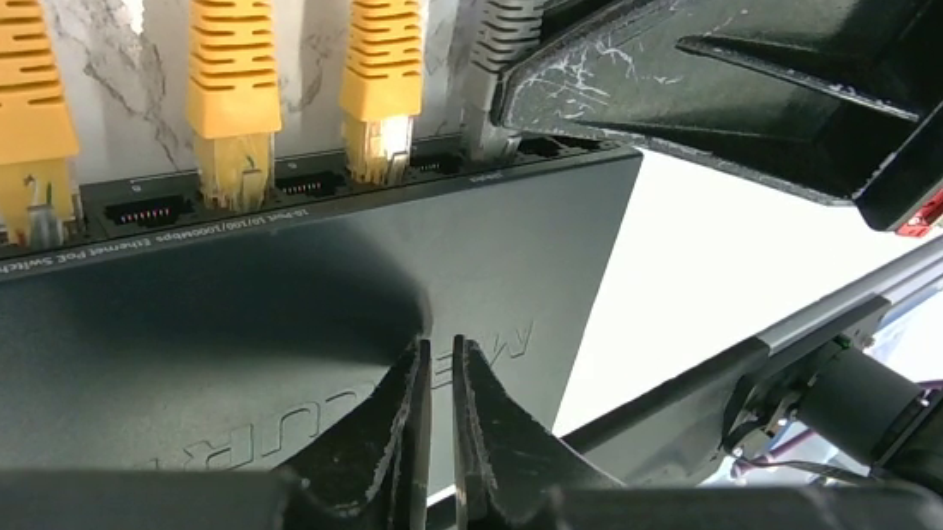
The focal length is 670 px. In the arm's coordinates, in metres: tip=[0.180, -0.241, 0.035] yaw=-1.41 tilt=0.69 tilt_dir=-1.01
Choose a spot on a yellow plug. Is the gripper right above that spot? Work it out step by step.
Yellow plug: pixel (18, 134)
Where the gripper would land: (425, 346)
Offset right in the image ≈ -0.061 m
Offset up in the image ≈ 0.067 m
Image right, in the arm's axes = (cos(yaw), sin(yaw)) = (cos(-1.41), sin(-1.41)) = (0.160, -0.987)
Image up, in the arm's axes = (-sin(yaw), cos(yaw)) = (0.987, 0.160)
Move = offset right × image right + offset up × image up = -0.061 × (0.160, -0.987) + 0.067 × (0.987, 0.160) = (0.056, 0.071) m
New position = tip + move = (0.180, -0.241) + (0.056, 0.071) = (0.236, -0.170) m
Distance to move = √(0.056² + 0.071²) = 0.090 m
Lined up (within 0.02 m)? 0.090 ≥ 0.02, so no
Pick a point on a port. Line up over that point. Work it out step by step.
Port: pixel (155, 211)
Where the gripper would land: (425, 346)
Offset right in the image ≈ -0.046 m
Offset up in the image ≈ 0.047 m
Image right, in the arm's axes = (cos(yaw), sin(yaw)) = (cos(-1.41), sin(-1.41)) = (0.160, -0.987)
Image up, in the arm's axes = (-sin(yaw), cos(yaw)) = (0.987, 0.160)
Move = offset right × image right + offset up × image up = -0.046 × (0.160, -0.987) + 0.047 × (0.987, 0.160) = (0.039, 0.053) m
New position = tip + move = (0.180, -0.241) + (0.039, 0.053) = (0.219, -0.188) m
Distance to move = √(0.039² + 0.053²) = 0.066 m
Lined up before the move (within 0.02 m)? 0.066 ≥ 0.02, so no
